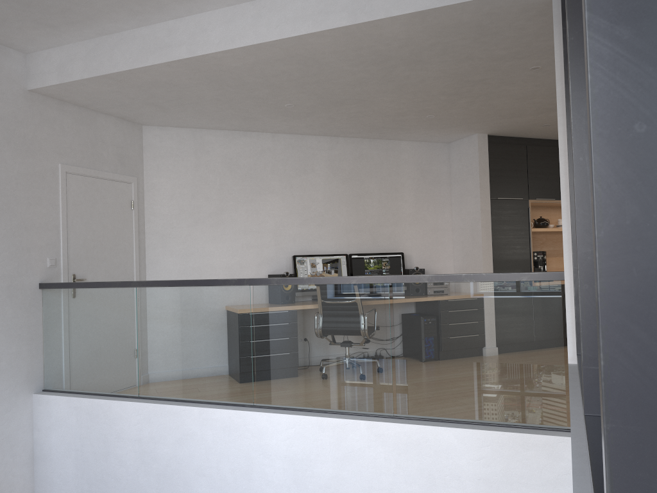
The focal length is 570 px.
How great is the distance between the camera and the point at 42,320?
188 inches

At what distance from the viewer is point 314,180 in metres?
6.73

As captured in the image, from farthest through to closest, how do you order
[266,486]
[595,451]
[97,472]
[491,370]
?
1. [97,472]
2. [266,486]
3. [491,370]
4. [595,451]

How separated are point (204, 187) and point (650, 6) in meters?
5.77

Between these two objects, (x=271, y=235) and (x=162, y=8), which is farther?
(x=271, y=235)

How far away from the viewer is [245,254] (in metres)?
6.38

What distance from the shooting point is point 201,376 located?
4.15 meters

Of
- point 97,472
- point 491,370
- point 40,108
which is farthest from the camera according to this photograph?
point 40,108

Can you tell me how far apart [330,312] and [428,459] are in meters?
1.09

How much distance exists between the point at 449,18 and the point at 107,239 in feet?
12.2

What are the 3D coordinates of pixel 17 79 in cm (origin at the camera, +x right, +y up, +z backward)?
(-253, 135, -463)

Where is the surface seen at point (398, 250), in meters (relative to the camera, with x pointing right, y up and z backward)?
(0.87, -0.05, -7.12)

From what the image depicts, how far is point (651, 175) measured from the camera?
2.47ft

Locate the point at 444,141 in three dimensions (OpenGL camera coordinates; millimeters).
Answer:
(1504, 1355, -7347)

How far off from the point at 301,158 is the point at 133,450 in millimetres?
3709

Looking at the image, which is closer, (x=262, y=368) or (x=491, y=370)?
(x=491, y=370)

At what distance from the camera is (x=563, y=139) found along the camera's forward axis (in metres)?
3.13

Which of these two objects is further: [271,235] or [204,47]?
[271,235]

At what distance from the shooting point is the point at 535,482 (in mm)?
3166

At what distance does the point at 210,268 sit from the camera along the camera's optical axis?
20.4 ft

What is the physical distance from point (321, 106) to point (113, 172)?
2.13 metres

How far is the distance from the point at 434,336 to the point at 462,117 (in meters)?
3.34

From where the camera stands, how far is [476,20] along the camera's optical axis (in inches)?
143
